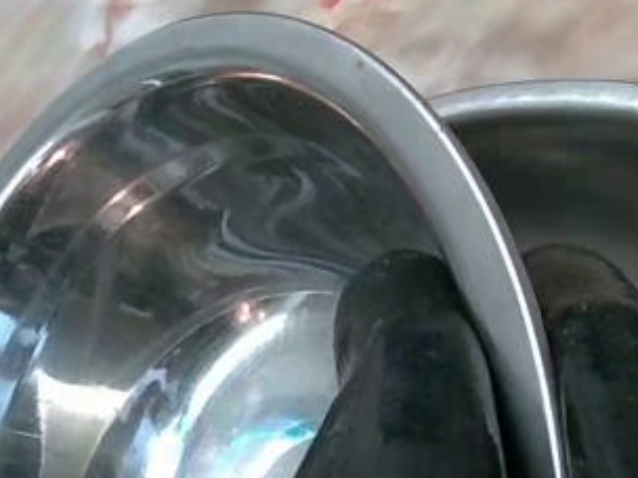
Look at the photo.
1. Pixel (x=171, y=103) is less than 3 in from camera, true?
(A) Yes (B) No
(B) No
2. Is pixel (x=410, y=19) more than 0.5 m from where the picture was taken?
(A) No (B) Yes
(A) No
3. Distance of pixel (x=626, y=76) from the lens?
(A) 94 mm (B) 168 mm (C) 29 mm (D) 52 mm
(B) 168 mm
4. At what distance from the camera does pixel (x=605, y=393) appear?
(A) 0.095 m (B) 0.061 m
(B) 0.061 m
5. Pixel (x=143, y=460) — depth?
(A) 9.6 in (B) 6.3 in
(B) 6.3 in
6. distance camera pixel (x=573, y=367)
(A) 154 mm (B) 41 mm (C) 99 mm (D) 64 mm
(D) 64 mm
